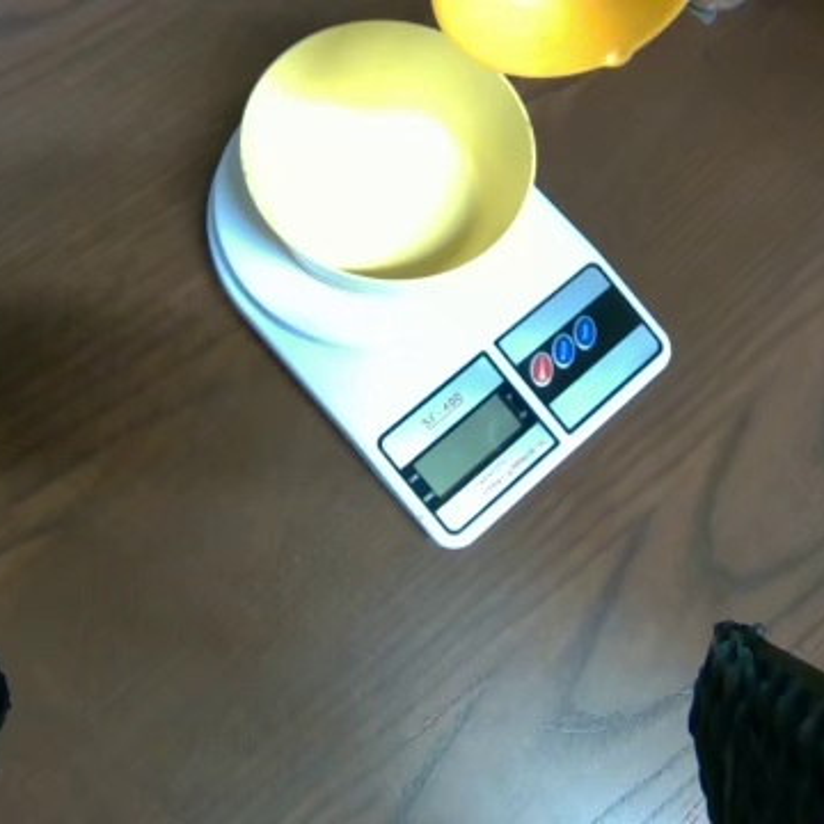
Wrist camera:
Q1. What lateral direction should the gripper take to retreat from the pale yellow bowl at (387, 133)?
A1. left

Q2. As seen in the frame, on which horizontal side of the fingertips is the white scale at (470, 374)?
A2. right

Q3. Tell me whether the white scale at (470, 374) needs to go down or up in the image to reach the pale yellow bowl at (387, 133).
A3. up

